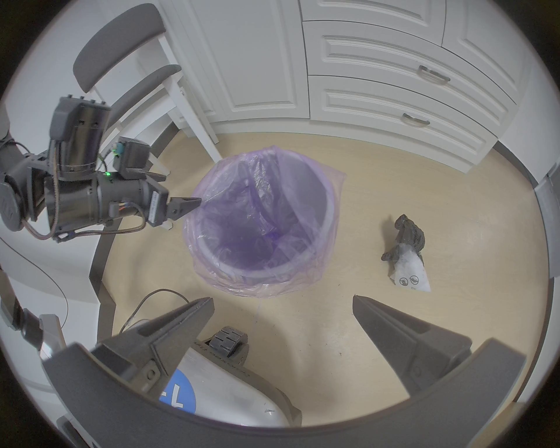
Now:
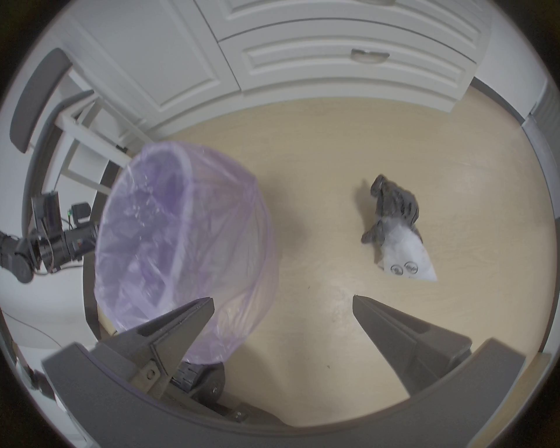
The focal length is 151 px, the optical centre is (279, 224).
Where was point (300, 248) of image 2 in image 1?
[337, 254]
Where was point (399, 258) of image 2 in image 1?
[406, 273]
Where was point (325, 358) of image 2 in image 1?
[339, 345]
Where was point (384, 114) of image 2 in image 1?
[413, 168]
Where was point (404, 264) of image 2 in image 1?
[410, 277]
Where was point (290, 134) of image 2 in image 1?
[342, 167]
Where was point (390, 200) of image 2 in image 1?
[408, 231]
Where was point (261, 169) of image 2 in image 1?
hidden
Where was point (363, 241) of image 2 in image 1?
[382, 258]
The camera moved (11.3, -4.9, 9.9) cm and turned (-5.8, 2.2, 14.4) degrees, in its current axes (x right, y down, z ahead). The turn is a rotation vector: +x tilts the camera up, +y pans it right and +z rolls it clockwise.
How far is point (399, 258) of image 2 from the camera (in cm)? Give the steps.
Same point in image 1: (406, 273)
Lens distortion: too large to triangulate
Estimated depth ≈ 21.4 cm
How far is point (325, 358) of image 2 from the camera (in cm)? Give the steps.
Same point in image 1: (339, 345)
Lens distortion: too large to triangulate
Estimated depth ≈ 24.5 cm
